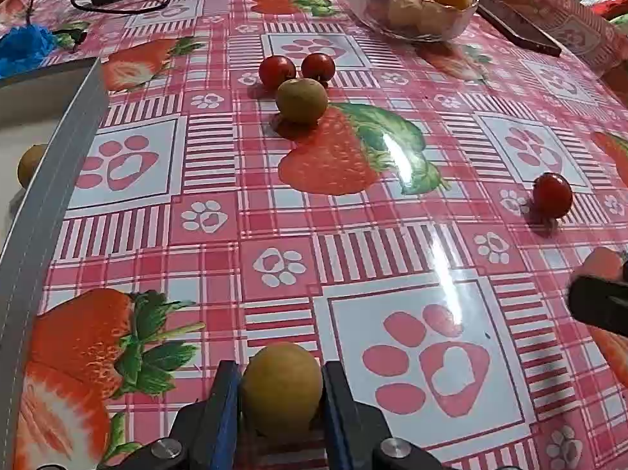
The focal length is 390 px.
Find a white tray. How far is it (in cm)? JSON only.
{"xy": [32, 236], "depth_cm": 13.4}
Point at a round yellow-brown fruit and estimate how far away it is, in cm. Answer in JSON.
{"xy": [282, 394], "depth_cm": 10.2}
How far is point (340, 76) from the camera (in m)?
0.238
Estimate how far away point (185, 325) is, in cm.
13.8
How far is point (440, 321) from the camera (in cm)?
14.0
